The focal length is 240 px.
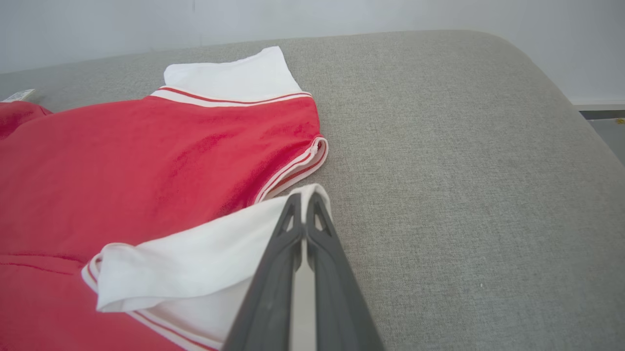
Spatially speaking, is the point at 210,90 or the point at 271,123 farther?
the point at 210,90

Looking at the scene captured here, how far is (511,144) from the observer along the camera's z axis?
204 mm

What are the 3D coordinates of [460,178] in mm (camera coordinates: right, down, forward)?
(115, -12, 186)

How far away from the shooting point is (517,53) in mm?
288

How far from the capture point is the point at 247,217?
134 mm

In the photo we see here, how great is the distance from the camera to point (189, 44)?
44.9 centimetres

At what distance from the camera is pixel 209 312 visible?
0.130m

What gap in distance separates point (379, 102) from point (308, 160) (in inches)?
4.18

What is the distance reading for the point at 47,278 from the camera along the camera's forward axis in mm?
146

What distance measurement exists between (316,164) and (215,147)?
84mm

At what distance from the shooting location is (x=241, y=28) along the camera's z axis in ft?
1.406

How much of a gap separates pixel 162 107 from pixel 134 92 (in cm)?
7.1

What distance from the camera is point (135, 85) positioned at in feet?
0.850

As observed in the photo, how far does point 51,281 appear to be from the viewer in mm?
144

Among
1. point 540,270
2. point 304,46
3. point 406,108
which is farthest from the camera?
point 304,46

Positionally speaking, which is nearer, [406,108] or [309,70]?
[406,108]

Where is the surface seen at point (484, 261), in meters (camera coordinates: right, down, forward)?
(0.114, 0.046, 0.156)

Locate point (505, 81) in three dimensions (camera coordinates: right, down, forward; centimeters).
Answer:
(20.9, -12.1, 25.3)

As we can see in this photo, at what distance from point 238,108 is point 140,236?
5.02 inches

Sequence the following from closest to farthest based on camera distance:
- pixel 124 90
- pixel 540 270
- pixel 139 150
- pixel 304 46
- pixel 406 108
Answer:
pixel 540 270 → pixel 139 150 → pixel 406 108 → pixel 124 90 → pixel 304 46

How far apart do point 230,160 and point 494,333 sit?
20.9 centimetres

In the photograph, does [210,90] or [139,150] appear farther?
[210,90]

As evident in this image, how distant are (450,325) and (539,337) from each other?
0.054m
